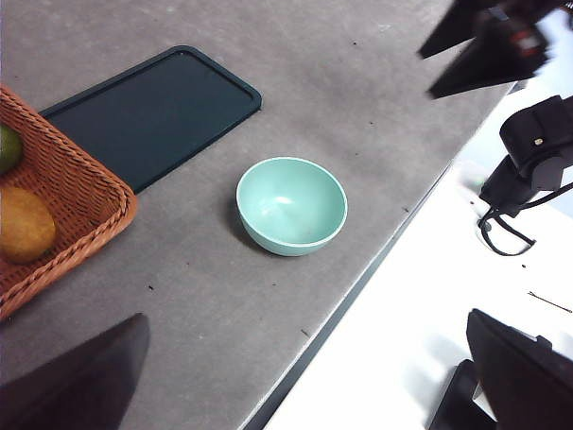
- To look directly at the golden oval fruit, should a person facing the camera head-on turn right or left?
A. left B. right
- B. right
- Which way does the golden oval fruit travel if it's shoved outward, away from the photo's middle, left or right?
A. left B. right
- A. left
- Does a rightward nudge carry the wicker basket at pixel (75, 181) toward the centre or away from the centre of the image?
A. away from the centre B. toward the centre
- B. toward the centre
- Which side edge of the image is the wicker basket at pixel (75, 181) not close to, right or left?
A. right B. left
- A. right
- If you swept your gaze across the photo from one side edge to the other, which edge, left or right, should you start from to reach the green fruit at pixel (8, 149) as late as possible?
A. left B. right
- B. right
- If the robot grabbed at the view's centre and missed the green fruit at pixel (8, 149), on which side of the green fruit at pixel (8, 149) did that attempt land, right or left?
A. right B. left
- A. right
